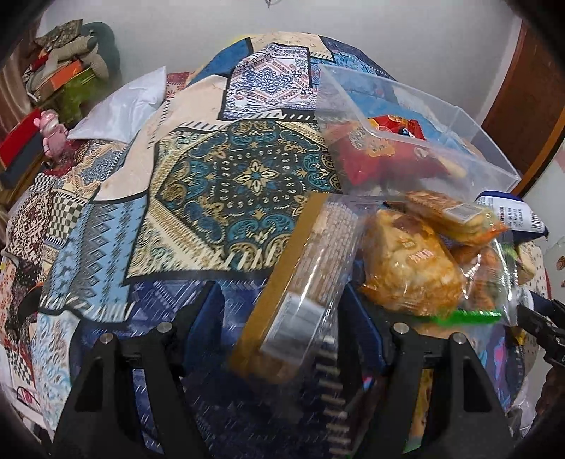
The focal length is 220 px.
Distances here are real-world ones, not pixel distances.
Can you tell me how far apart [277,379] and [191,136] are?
0.238m

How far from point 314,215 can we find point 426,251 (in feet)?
0.215

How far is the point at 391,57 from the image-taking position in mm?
975

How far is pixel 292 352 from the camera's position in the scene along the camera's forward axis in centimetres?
8.8

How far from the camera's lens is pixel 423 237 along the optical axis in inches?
4.17

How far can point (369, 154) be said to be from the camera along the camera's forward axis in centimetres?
13.1

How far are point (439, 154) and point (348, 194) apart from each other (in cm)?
8.3

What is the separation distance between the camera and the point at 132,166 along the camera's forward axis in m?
0.207

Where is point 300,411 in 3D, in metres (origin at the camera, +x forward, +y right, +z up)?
(0.090, 0.010, -0.103)

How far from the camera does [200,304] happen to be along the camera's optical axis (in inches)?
3.49

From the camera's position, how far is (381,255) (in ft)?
0.325

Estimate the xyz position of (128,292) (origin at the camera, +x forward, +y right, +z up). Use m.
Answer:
(0.127, -0.116, -0.048)

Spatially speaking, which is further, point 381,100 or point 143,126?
point 143,126

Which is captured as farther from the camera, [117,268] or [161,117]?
[161,117]

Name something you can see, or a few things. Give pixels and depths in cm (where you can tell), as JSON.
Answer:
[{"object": "long cracker tray", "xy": [303, 292], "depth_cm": 9.9}, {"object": "bed", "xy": [225, 183], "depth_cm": 18.1}, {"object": "clear bin", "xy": [416, 117]}]

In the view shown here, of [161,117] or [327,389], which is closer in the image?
[327,389]

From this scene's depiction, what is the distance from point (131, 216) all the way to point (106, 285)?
75 mm

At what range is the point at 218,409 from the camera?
0.091m
